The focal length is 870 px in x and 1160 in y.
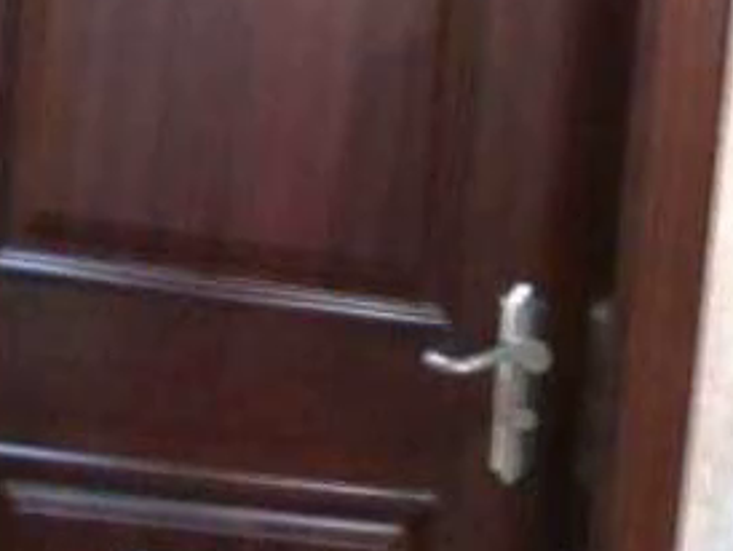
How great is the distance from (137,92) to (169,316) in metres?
0.159

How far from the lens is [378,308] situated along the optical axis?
2.752 ft

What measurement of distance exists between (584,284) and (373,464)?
0.777 ft

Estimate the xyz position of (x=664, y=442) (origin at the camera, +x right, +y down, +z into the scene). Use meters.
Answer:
(0.254, 0.108, 0.765)

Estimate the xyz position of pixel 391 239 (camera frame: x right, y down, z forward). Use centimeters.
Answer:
(2.2, -2.6, 84.1)

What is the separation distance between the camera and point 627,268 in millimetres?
774

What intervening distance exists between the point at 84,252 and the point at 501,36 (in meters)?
0.424

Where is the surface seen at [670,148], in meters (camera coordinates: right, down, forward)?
(0.257, -0.082, 0.764)

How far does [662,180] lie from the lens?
0.764m

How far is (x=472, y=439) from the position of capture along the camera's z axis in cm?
85.8

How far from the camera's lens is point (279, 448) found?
32.58 inches

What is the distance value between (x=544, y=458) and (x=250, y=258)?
1.054 feet

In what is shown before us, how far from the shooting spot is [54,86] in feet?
2.576

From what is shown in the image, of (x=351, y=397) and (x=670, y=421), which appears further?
(x=351, y=397)

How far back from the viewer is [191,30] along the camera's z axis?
0.805 metres

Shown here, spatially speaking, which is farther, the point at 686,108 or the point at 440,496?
the point at 440,496

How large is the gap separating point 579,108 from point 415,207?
175 mm

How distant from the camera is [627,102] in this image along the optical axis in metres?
0.793

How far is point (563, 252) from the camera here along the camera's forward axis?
86.3cm

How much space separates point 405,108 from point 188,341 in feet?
0.865
